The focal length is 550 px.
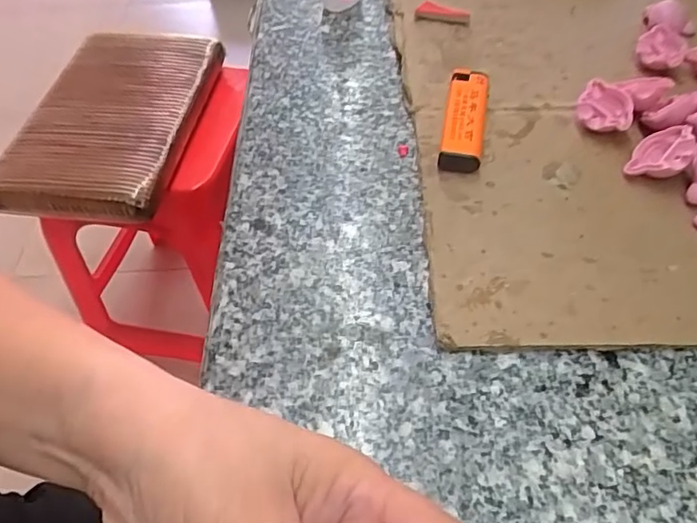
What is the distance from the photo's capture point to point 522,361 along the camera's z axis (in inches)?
9.53

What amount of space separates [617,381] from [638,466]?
0.035 meters

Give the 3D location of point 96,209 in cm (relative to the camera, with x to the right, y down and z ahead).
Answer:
(-30.0, -6.1, 66.0)

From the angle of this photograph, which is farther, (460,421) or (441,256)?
(441,256)

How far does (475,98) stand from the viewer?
328 millimetres

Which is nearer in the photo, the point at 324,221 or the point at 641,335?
the point at 641,335

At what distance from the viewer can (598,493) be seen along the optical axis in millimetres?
208

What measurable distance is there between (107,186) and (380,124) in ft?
1.441

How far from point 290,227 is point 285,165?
4.9 cm

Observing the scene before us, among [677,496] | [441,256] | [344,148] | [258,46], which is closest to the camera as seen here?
[677,496]

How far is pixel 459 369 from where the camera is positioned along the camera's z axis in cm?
24.1

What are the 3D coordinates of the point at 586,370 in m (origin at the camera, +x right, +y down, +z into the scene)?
(0.102, 0.047, 0.239)

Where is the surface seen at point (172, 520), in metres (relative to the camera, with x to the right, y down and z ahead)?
(-0.047, 0.070, 0.149)

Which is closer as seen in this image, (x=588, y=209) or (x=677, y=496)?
(x=677, y=496)

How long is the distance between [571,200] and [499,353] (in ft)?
0.339

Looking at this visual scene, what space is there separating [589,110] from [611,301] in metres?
0.126

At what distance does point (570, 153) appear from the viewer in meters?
0.316

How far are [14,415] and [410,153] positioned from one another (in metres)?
0.233

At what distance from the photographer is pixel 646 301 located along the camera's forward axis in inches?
9.93

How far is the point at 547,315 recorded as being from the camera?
0.819 ft

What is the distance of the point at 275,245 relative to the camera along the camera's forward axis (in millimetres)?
286

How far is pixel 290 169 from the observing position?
0.323 m

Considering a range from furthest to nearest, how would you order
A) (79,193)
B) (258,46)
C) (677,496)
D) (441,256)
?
(79,193) > (258,46) > (441,256) > (677,496)
